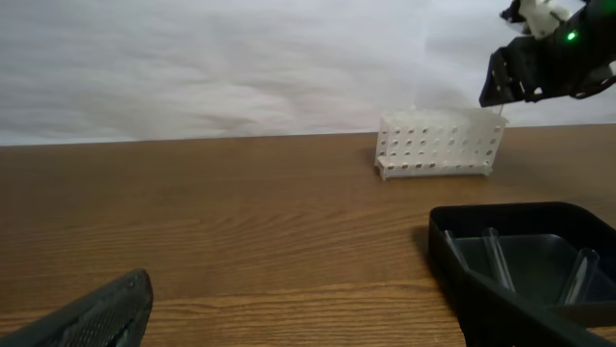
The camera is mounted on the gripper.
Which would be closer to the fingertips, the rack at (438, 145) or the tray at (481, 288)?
The tray is the closer one.
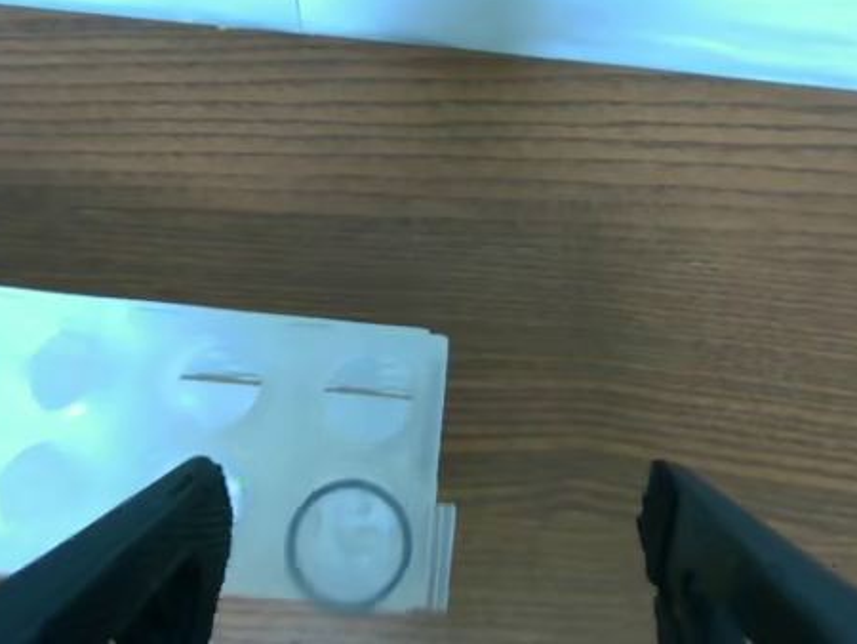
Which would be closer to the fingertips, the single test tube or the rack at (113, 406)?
The single test tube is the closer one.
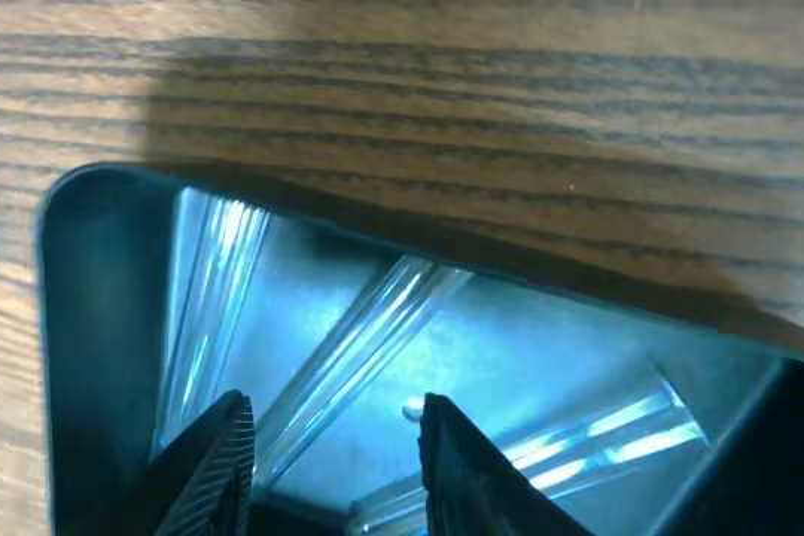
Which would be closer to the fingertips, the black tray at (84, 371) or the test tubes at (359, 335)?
The test tubes are the closer one.
